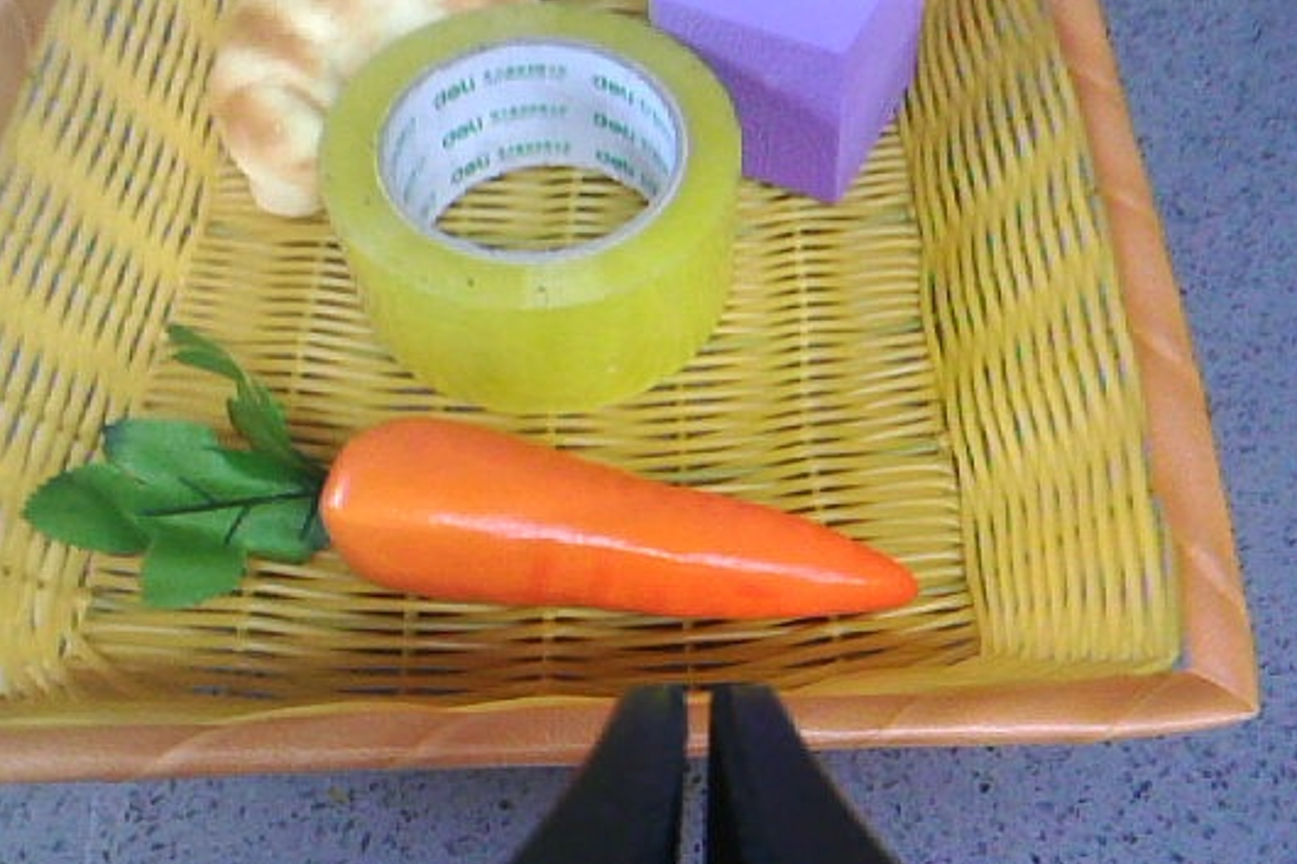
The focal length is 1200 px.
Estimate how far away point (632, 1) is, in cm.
41.6
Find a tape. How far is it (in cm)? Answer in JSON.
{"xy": [493, 91], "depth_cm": 34.9}
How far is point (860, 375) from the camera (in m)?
0.34
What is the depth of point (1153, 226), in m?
0.29
